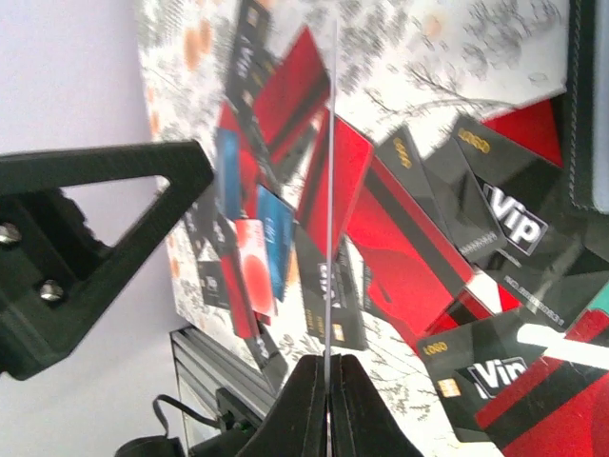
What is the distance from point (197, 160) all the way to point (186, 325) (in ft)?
1.895

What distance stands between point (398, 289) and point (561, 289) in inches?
3.45

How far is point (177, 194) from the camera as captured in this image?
0.143 meters

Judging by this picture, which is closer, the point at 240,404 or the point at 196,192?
the point at 196,192

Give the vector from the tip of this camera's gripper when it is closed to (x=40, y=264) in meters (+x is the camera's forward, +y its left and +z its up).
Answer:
(0.035, 0.089, 0.024)

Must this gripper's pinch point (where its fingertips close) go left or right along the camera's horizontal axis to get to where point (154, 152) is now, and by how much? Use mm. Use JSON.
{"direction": "left", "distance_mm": 57}

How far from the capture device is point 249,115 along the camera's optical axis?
336 mm

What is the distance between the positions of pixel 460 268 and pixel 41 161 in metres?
0.166

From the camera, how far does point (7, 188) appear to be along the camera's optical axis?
0.120m

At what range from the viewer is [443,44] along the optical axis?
177 millimetres

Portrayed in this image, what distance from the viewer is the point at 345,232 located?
253mm

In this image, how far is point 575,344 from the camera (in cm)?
14.6

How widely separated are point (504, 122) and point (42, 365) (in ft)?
0.601

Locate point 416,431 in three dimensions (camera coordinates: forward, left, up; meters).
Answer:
(0.228, -0.064, -0.116)

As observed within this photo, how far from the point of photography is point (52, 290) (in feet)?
0.426

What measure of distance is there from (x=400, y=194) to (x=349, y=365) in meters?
0.140

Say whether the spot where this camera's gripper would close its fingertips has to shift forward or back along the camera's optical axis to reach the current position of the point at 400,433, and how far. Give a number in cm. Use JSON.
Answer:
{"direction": "back", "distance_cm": 3.7}

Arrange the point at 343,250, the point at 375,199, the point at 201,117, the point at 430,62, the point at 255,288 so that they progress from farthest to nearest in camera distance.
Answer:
the point at 201,117 > the point at 255,288 > the point at 343,250 > the point at 375,199 > the point at 430,62

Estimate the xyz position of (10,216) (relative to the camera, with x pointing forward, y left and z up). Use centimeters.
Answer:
(12.5, 8.7, 0.4)

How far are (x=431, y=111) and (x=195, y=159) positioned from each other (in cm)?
11.0

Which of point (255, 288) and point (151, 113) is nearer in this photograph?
point (255, 288)

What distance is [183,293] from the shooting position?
590 millimetres

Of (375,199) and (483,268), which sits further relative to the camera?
(375,199)

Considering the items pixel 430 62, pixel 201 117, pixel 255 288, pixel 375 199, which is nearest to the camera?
pixel 430 62

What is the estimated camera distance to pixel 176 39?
1.504 ft

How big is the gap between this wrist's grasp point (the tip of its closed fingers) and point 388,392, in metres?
0.168

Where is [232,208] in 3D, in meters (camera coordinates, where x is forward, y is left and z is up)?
(0.395, 0.068, 0.019)
